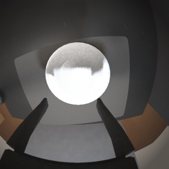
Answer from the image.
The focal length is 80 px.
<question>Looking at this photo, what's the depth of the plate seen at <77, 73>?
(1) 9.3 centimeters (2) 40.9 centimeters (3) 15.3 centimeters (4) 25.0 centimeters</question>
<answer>(4) 25.0 centimeters</answer>
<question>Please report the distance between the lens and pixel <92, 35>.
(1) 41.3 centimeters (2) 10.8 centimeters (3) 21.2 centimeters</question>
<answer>(3) 21.2 centimeters</answer>
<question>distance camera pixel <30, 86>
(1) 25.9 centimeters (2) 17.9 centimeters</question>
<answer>(1) 25.9 centimeters</answer>
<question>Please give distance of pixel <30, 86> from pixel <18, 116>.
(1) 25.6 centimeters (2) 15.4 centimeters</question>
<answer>(1) 25.6 centimeters</answer>
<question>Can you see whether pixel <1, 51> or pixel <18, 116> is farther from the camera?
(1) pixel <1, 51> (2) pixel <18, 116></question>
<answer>(2) pixel <18, 116></answer>
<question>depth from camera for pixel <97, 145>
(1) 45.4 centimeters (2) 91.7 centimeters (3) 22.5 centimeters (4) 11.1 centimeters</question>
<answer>(1) 45.4 centimeters</answer>
